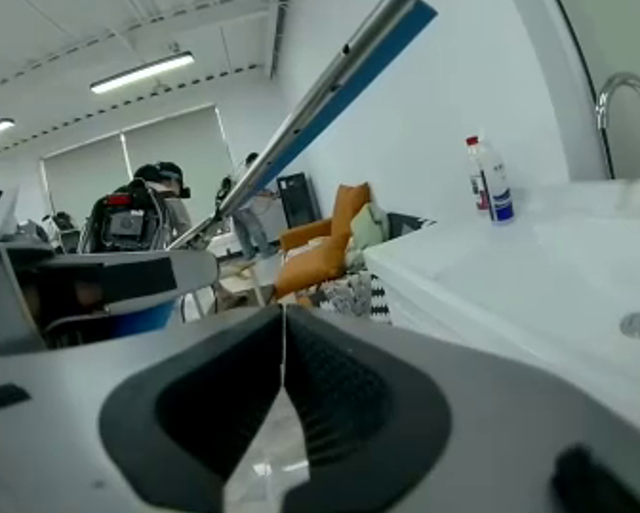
> Does point column 42, row 75 appear closer to the camera than point column 191, row 126 in this picture?
Yes.
> Distance of point column 488, row 176 from the lens?
65 centimetres.
> Camera-to-point column 490, row 111 range?
75 centimetres.
> What is the distance between the camera and point column 193, row 149?
383 centimetres.
> Check: point column 23, row 84 nearer than 70 centimetres to camera?
No.
> Please tell me the depth of point column 387, row 157 as seen from the camera.
155 centimetres.
> Distance, point column 490, row 111 to point column 387, row 157?
83 centimetres.
> How long would a straight line from point column 42, row 75 to point column 488, row 176 be?
377 centimetres.
